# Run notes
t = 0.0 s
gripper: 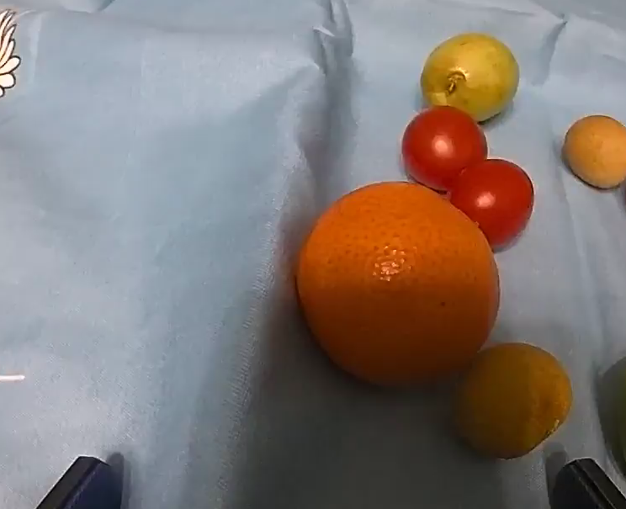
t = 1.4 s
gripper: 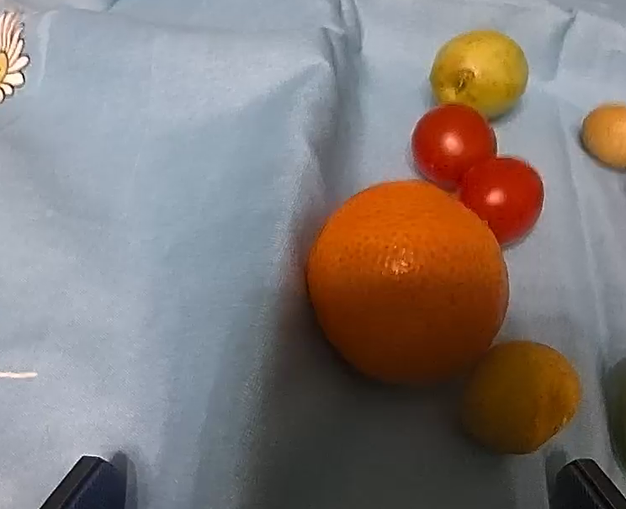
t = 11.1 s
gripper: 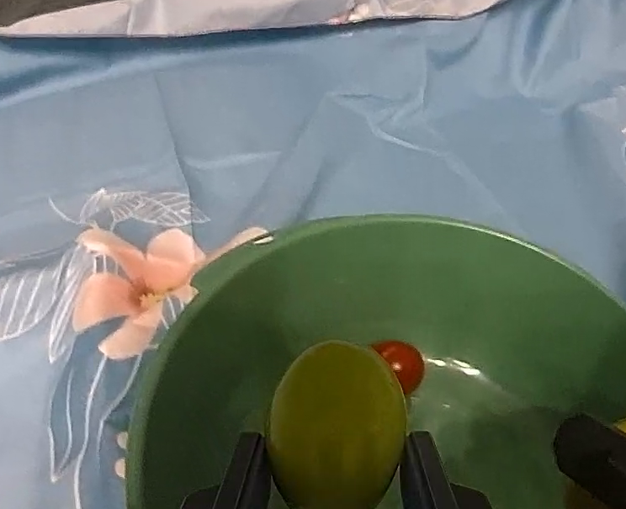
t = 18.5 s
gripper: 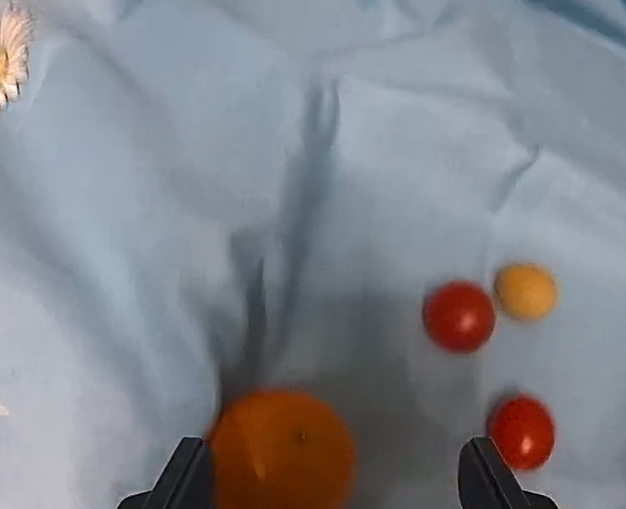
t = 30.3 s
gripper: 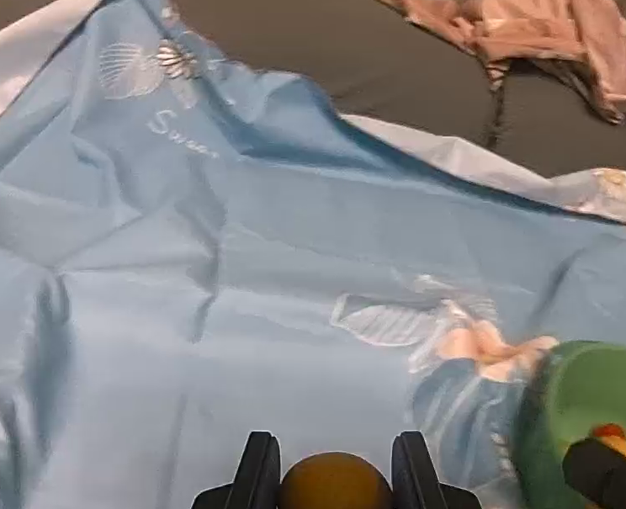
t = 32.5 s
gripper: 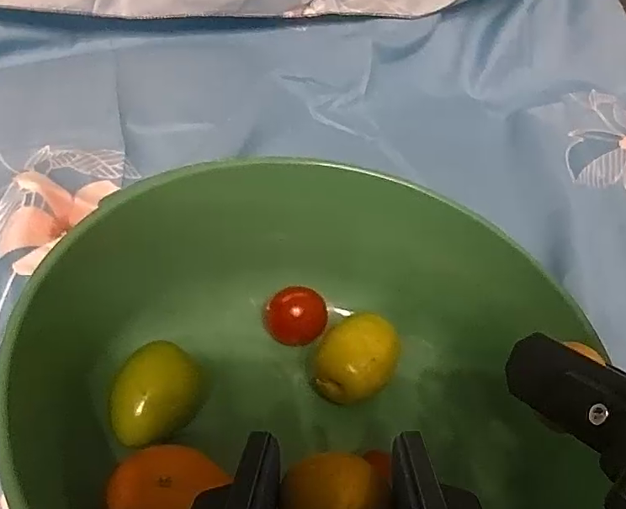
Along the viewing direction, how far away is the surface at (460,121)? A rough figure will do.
487 mm
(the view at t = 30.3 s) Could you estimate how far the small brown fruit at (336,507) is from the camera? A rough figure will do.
102 mm
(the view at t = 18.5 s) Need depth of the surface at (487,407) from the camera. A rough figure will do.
191 mm
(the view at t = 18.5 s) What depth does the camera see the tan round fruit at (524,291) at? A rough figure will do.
206 mm
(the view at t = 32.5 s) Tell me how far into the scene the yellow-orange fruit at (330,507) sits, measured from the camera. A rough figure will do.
102 mm
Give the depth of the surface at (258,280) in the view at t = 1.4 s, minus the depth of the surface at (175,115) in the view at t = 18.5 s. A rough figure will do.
-107 mm
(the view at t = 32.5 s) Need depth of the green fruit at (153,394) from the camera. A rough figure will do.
180 mm
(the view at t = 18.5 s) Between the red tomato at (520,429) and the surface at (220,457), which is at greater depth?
The red tomato at (520,429)
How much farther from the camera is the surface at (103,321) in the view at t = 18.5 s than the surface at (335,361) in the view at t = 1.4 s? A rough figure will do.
71 mm
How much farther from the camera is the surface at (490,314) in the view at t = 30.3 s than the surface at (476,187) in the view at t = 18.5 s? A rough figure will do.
178 mm
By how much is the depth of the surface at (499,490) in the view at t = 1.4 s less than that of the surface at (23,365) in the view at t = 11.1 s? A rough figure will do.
127 mm
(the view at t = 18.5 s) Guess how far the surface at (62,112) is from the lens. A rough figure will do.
208 mm
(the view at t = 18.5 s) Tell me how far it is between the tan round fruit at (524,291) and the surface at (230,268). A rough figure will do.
123 mm
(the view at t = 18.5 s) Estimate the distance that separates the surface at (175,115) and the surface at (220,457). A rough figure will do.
136 mm
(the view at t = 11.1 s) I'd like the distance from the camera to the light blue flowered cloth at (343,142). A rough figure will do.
363 mm
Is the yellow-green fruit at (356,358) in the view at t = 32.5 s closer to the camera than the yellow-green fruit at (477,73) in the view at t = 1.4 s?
No
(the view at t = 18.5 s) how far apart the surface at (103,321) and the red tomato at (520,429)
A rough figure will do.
157 mm
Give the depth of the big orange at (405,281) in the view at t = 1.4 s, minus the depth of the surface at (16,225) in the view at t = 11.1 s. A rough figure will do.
-197 mm
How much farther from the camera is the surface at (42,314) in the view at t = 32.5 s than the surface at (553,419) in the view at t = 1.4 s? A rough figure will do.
60 mm
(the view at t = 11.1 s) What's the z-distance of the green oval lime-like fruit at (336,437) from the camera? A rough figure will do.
102 mm
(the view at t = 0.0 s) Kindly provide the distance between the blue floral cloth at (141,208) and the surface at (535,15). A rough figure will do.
183 mm
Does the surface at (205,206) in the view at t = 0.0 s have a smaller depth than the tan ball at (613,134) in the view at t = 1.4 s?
Yes
